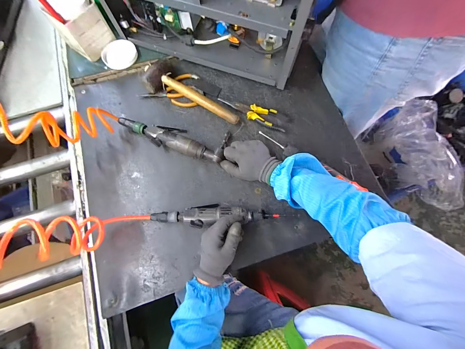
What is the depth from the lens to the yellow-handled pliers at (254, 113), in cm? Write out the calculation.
Opposite edges: (217, 98), (285, 131)
Real span across the view ≈ 20.9 cm
Apparent span = √((285 − 217)² + (131 − 98)²) = 76 px
Focal length ≈ 210 px
Depth = focal length × real span ÷ apparent span = 210 × 20.9 ÷ 76 = 57.8 cm
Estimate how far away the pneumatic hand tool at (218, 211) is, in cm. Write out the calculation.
Opposite edges: (150, 219), (290, 214)
Real span across the view ≈ 32.1 cm
Apparent span = √((290 − 150)² + (219 − 214)²) = 140 px
Depth = focal length × real span ÷ apparent span = 210 × 32.1 ÷ 140 = 48.1 cm
